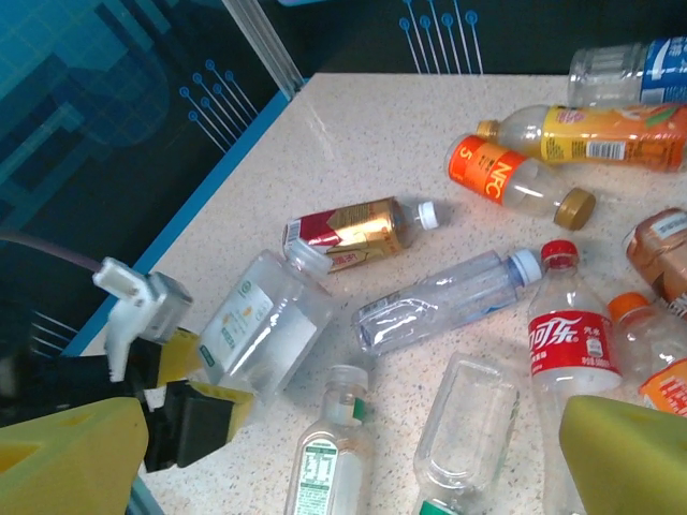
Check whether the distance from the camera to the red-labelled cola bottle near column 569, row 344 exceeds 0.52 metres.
Nope.

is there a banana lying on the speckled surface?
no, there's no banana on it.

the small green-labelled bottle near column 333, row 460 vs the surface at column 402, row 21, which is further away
The surface at column 402, row 21.

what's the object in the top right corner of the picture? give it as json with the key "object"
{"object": "clear plastic bottle with a blue label"}

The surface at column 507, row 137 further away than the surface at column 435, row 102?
Nope.

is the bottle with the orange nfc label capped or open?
it's capped, with a gold-brown cap on.

